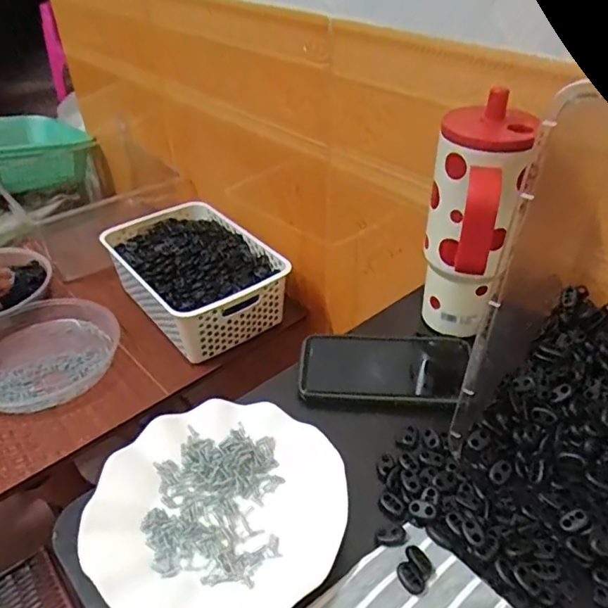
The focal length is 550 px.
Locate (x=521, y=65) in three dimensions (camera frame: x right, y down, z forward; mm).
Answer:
(208, -228, 521)

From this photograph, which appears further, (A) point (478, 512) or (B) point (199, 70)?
(B) point (199, 70)

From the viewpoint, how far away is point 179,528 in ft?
1.31

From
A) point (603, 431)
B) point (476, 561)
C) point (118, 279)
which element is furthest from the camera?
point (118, 279)

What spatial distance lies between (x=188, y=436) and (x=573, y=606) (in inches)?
11.94

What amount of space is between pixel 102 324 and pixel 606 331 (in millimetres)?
746

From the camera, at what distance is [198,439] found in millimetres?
458

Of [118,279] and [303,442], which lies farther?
[118,279]

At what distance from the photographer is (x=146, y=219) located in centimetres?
100.1

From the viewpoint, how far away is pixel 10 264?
103.9 cm

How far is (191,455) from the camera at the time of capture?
445mm

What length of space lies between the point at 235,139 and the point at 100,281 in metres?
0.40

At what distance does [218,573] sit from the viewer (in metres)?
0.38

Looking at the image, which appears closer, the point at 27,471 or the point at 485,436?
the point at 485,436

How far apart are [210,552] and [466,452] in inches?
8.26

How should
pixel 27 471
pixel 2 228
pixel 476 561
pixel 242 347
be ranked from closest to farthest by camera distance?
1. pixel 476 561
2. pixel 27 471
3. pixel 242 347
4. pixel 2 228

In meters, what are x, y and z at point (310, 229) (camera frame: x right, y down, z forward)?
(0.011, -0.120, 0.872)

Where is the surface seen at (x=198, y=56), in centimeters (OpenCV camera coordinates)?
(-19.7, -46.2, 102.1)

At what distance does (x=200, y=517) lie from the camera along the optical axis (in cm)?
40.9

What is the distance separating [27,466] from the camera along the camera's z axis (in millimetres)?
710

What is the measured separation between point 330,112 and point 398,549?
1.774 ft

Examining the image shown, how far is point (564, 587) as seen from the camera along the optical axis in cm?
36.5

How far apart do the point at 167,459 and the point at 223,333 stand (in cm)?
40.7
